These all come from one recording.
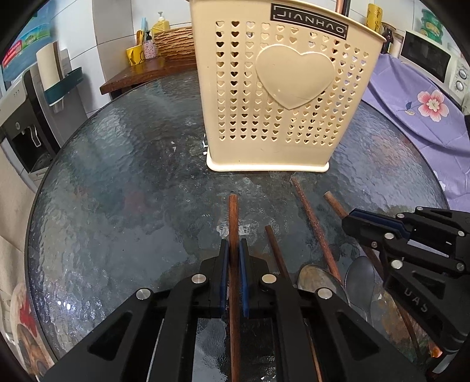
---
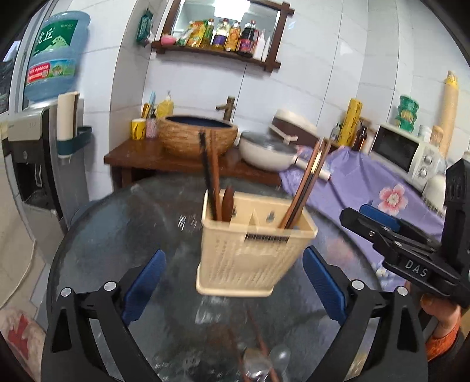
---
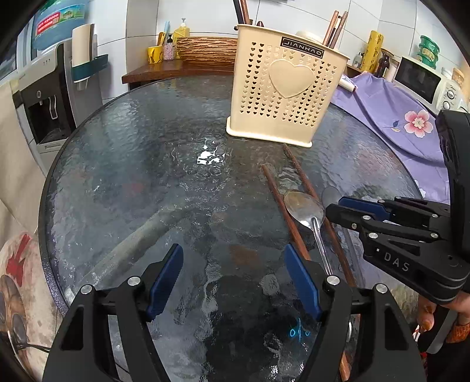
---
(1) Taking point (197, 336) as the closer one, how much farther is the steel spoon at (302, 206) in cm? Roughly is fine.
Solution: 7
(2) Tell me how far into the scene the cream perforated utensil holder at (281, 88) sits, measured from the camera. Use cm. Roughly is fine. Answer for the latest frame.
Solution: 18
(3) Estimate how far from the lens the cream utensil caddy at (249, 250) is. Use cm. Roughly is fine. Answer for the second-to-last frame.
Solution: 21
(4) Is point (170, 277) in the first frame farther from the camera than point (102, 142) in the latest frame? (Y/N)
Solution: N
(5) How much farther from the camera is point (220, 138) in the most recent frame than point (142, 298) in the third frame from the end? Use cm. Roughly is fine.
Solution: 18
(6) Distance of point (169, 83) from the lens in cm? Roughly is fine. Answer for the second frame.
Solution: 88
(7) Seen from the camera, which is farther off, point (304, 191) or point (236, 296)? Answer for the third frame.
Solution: point (304, 191)
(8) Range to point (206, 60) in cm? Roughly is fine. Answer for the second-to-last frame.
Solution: 84
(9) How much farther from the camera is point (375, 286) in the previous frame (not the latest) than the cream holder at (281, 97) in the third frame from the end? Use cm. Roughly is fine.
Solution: 21
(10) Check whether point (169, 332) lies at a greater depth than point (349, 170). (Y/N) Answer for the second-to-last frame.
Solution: N
